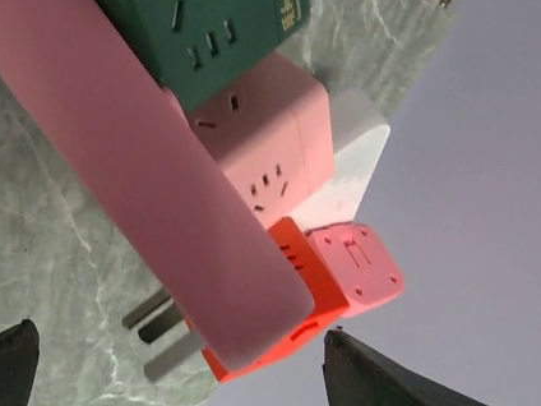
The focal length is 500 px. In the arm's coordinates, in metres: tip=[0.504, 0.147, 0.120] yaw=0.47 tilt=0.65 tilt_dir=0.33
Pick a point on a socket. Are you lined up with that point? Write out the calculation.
Socket: pixel (198, 24)
Spot straight below the gripper: (29, 149)
Error right in the picture ≈ 0.038 m
Error up in the picture ≈ 0.064 m
Picture right, in the arm's axes = (cos(yaw), sin(yaw)) = (cos(0.47), sin(0.47)) = (0.892, 0.453)
Picture up, in the arm's axes = (-sin(yaw), cos(yaw)) = (-0.453, 0.892)
Move = error right × picture right + error up × picture up = 0.038 × (0.892, 0.453) + 0.064 × (-0.453, 0.892) = (0.005, 0.074) m
Target = tip + move = (0.504, 0.147) + (0.005, 0.074) = (0.509, 0.221) m
Length of the move = √(0.005² + 0.074²) = 0.074 m
Lined up (within 0.02 m)? 0.074 ≥ 0.02, so no
